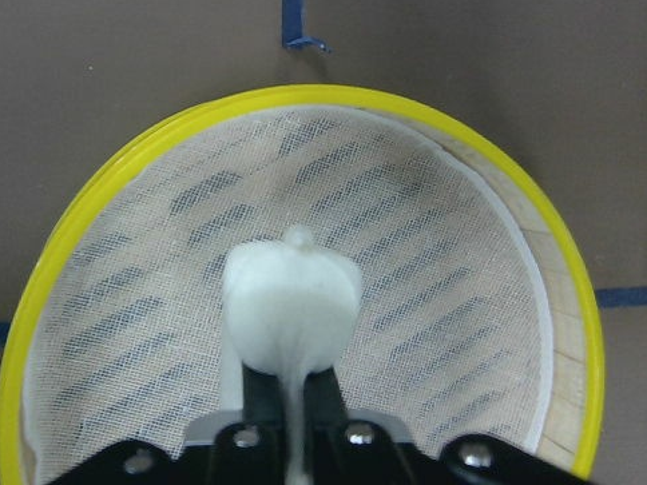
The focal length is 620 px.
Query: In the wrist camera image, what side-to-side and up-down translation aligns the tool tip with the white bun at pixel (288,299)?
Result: 0.1 cm to the right, 2.2 cm up
